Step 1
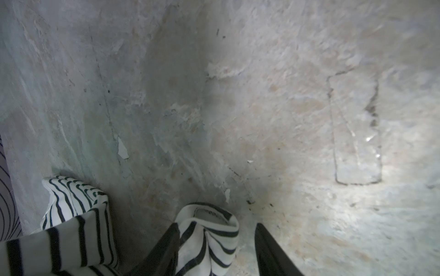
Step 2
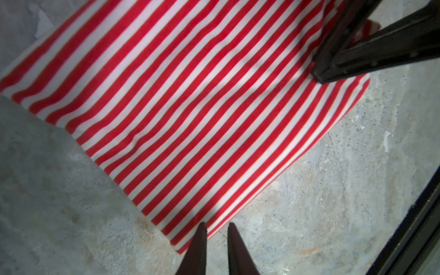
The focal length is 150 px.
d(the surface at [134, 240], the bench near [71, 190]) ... 7.0 cm
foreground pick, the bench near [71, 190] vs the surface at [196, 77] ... the surface at [196, 77]
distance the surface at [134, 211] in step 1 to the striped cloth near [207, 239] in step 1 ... 10.5 cm
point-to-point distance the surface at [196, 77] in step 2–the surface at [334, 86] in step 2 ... 10.9 cm
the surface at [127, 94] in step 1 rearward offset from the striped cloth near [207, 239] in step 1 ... 2.5 cm
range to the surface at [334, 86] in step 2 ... 12.3 cm
